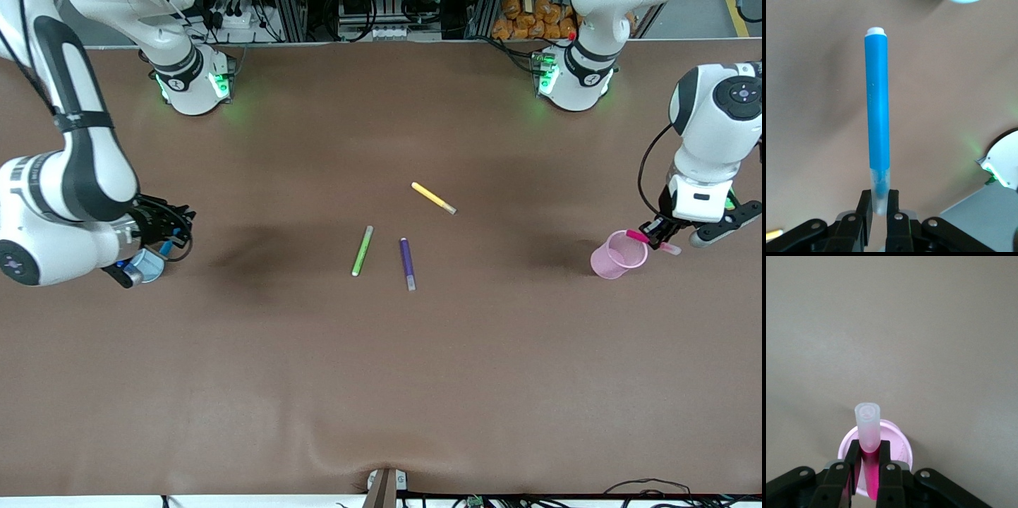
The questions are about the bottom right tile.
the pink marker at pixel (870, 465) depth from viewpoint (cm) = 15.7
estimated depth of point (890, 279) (cm) = 37.0
the pink marker at pixel (870, 465)–point (1009, 346) distance (cm) = 32.1
depth reading for point (785, 297) (cm) = 36.7
distance from point (826, 307) to point (789, 396) (cm) = 17.2
point (789, 396) depth value (cm) = 34.7
range to point (978, 342) (cm) = 35.6
